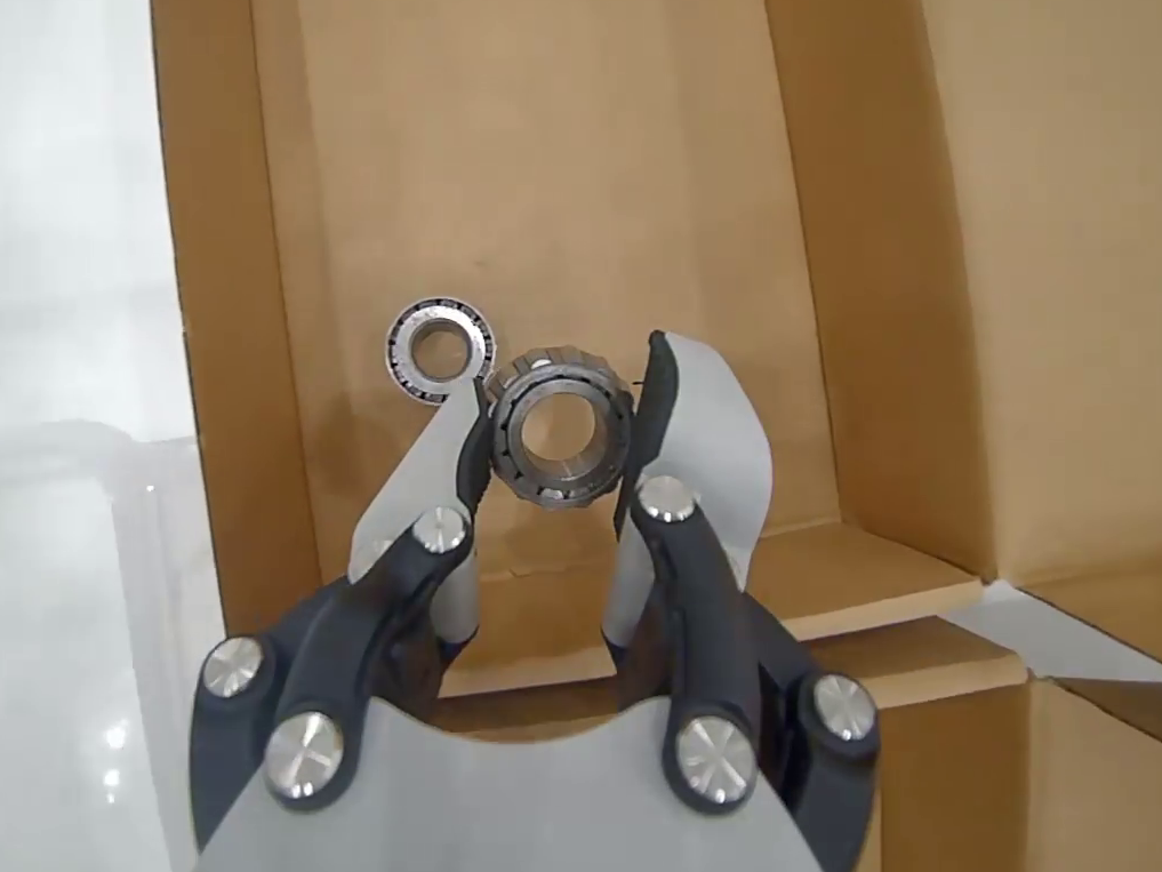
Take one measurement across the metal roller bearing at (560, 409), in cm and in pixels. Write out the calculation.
True size ≈ 3.7 cm
Edges: (557, 348), (567, 507)
Apparent size = √((567 − 557)² + (507 − 348)²) = 159 px
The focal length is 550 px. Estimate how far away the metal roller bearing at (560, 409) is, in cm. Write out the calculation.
Distance = focal length × true size ÷ apparent size = 550 × 3.7 ÷ 159 = 12.8 cm
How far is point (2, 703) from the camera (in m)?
0.203
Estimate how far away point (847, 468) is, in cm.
20.1
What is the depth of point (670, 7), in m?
0.206
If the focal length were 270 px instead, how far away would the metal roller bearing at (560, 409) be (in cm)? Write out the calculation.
Distance = focal length × true size ÷ apparent size = 270 × 3.7 ÷ 159 = 6.3 cm
